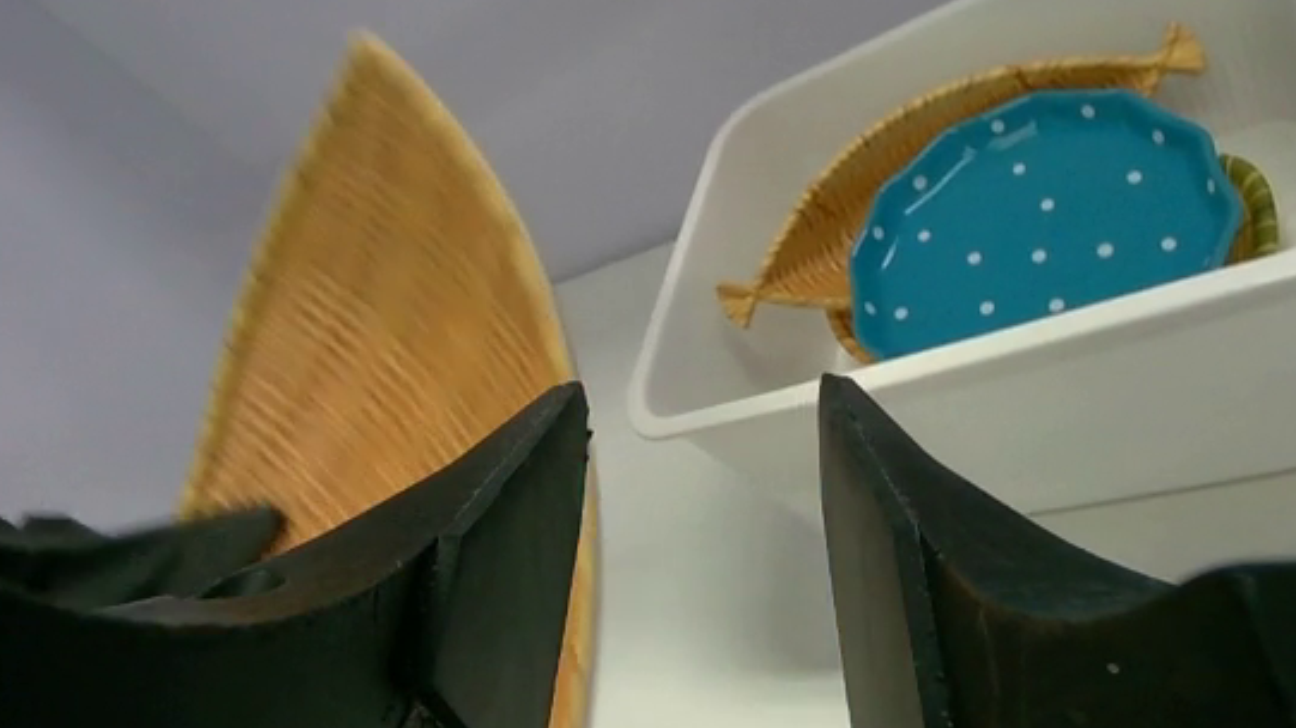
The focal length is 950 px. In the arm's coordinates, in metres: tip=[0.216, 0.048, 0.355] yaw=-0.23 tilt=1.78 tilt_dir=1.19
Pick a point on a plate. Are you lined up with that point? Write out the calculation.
Plate: pixel (1062, 199)
Spot straight below the gripper: below the image
Error right in the image ≈ 0.056 m
Error up in the image ≈ 0.314 m
Image right, in the arm's axes = (cos(yaw), sin(yaw)) = (cos(-0.23), sin(-0.23)) = (0.974, -0.228)
Image up, in the arm's axes = (-sin(yaw), cos(yaw)) = (0.228, 0.974)
Move = error right × image right + error up × image up = 0.056 × (0.974, -0.228) + 0.314 × (0.228, 0.974) = (0.126, 0.293) m
Target = tip + move = (0.216, 0.048) + (0.126, 0.293) = (0.342, 0.341) m
Distance to move = √(0.126² + 0.293²) = 0.319 m
Lined up (within 0.02 m)? 0.319 ≥ 0.02, so no
